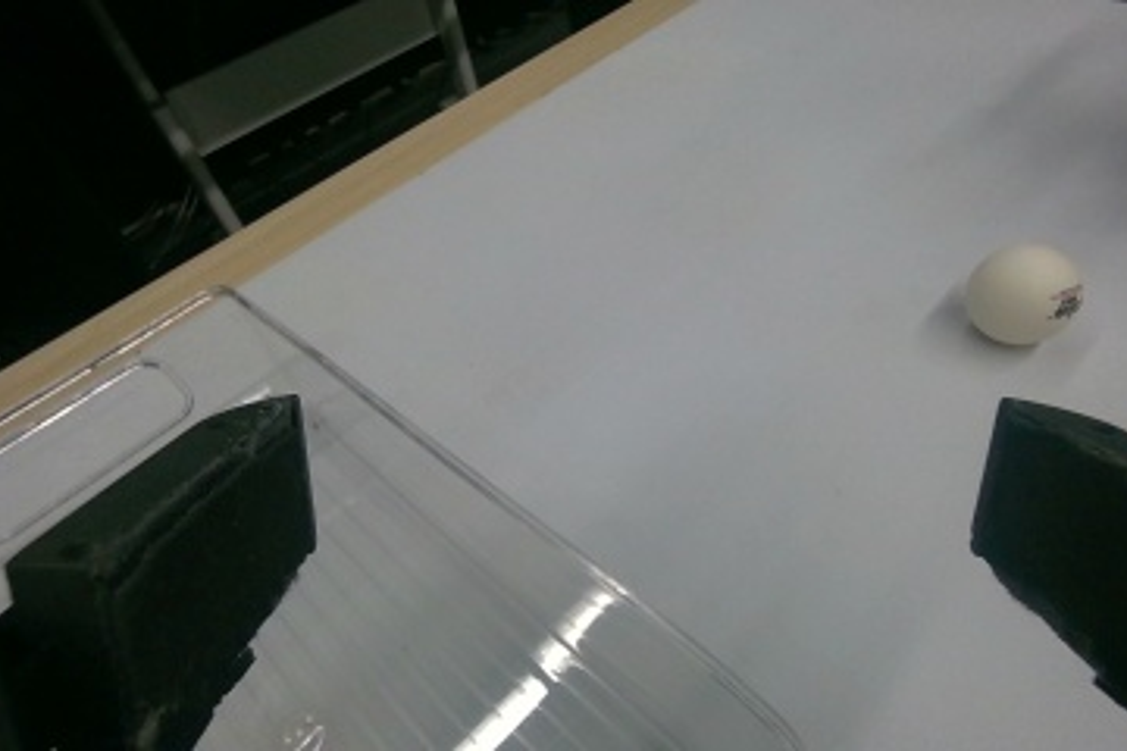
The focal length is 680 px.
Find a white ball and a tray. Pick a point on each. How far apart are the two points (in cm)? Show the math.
White ball: pixel (1028, 289), depth ~ 25.8 cm
Tray: pixel (455, 639), depth ~ 23.7 cm
Difference across the image ~ 24.9 cm
Depth difference = 25.8 - 23.7 = 2.1 cm
Distance = sqrt(difference across the image**2 + depth difference**2) = sqrt(24.9**2 + 2.1**2) = 25.0 cm
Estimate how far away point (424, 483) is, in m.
0.29
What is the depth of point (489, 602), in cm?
24.5
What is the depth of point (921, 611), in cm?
22.2
